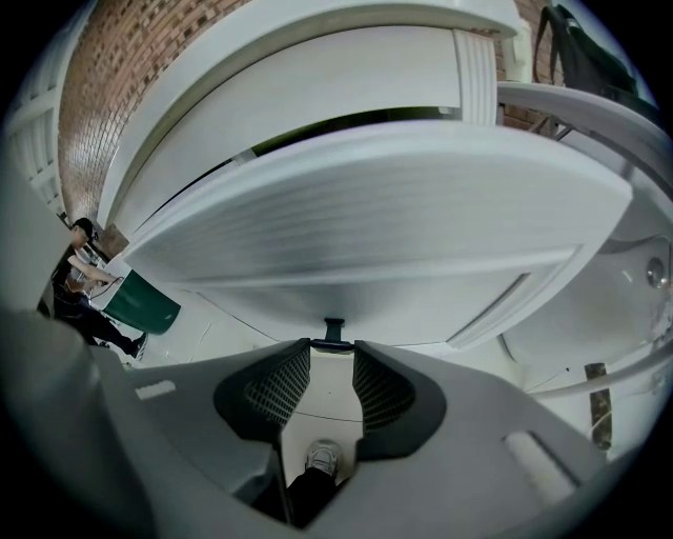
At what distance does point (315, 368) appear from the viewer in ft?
1.813

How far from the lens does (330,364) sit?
1.818 ft

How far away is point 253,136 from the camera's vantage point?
160mm

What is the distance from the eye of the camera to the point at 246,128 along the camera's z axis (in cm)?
15.2

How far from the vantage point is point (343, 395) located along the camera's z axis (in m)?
0.476

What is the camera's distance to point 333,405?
18.00 inches

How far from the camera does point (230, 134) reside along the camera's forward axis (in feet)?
0.506
